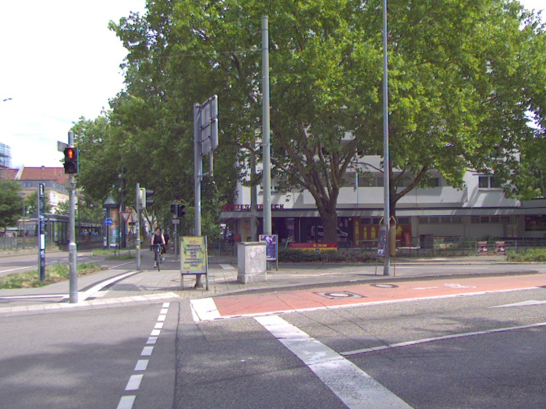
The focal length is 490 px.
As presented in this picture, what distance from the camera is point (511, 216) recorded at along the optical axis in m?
46.3

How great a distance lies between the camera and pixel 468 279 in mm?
14285

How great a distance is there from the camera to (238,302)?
33.0ft

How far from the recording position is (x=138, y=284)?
485 inches

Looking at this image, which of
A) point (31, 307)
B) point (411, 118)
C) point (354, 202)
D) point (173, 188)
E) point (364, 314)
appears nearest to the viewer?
point (364, 314)

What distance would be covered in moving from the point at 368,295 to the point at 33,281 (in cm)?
938

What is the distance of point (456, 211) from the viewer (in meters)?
46.2

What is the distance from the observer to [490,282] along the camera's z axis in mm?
13652

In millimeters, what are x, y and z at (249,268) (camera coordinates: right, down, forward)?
(-608, 1605, 12560)

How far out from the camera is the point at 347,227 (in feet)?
146

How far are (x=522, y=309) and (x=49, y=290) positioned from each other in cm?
1038

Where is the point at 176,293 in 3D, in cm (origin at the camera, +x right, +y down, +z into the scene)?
(-221, 196, 1103)

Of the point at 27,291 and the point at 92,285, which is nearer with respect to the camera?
the point at 27,291

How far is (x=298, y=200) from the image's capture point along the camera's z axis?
43725mm

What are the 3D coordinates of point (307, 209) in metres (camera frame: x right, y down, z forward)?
(2.95, 0.45, 41.94)

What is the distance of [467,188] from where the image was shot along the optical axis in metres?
45.9

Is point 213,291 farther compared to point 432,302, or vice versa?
point 213,291

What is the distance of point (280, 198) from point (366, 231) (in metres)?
8.35

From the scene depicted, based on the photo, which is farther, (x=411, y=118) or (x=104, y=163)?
(x=104, y=163)

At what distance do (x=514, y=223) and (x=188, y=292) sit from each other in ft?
140

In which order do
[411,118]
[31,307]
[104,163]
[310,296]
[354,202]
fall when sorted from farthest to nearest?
[104,163] > [354,202] > [411,118] > [310,296] > [31,307]

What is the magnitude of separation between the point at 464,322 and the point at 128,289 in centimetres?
750

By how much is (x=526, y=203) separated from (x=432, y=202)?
813cm
